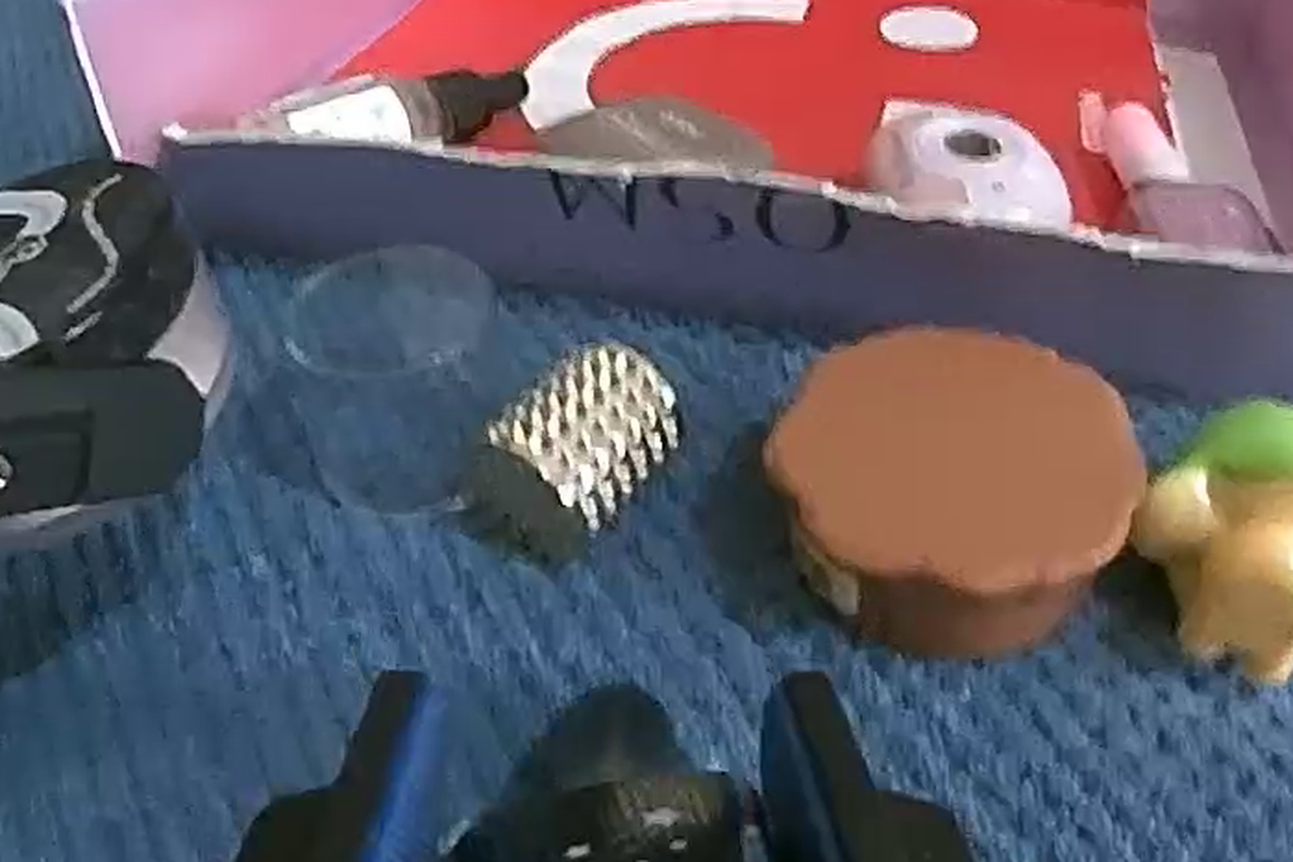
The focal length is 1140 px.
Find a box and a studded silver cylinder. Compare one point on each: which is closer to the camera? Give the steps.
Box: at (783, 245), depth: about 21.3 cm
Studded silver cylinder: at (589, 439), depth: about 18.4 cm
Compare the depths: 18.4 < 21.3
Answer: studded silver cylinder
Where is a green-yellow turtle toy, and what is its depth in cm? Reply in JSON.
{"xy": [1273, 531], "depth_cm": 14.9}
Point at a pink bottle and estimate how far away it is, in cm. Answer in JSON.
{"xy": [1171, 189], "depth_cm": 23.4}
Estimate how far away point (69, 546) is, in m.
0.199
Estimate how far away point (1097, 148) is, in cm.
28.3
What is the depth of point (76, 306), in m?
0.145
